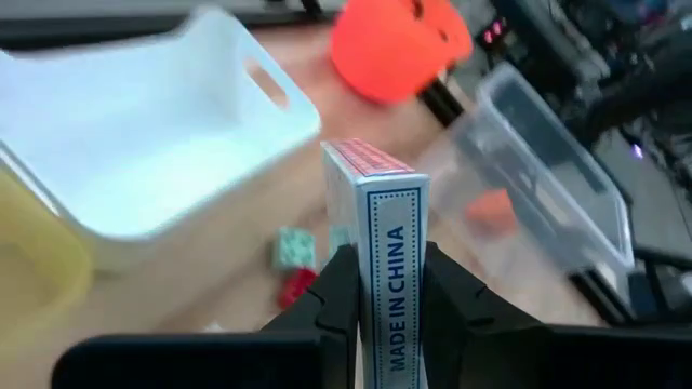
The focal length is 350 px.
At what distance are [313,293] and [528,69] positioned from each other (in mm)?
1141

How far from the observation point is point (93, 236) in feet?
0.55

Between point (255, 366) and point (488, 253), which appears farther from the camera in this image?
point (488, 253)

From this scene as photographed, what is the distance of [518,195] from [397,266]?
0.36 meters

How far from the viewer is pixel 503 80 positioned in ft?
1.50

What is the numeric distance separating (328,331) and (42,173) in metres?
0.27

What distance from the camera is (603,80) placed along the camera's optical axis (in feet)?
3.32

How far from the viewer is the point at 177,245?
26.2 cm

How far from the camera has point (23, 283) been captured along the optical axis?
20.1cm

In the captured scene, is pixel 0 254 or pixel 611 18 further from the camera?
pixel 611 18

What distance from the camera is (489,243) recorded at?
44.6cm

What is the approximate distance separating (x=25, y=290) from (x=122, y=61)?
0.17 metres

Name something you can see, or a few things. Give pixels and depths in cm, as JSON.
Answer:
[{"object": "small card box", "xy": [378, 231], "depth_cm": 8.2}]

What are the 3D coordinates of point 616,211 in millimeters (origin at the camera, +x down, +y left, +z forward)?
(17, -350, 452)

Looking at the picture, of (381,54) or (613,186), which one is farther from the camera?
(613,186)

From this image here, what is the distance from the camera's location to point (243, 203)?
0.31 m

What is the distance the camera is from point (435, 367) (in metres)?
0.07

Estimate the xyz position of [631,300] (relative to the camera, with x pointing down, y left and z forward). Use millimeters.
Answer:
(191, -528, 645)
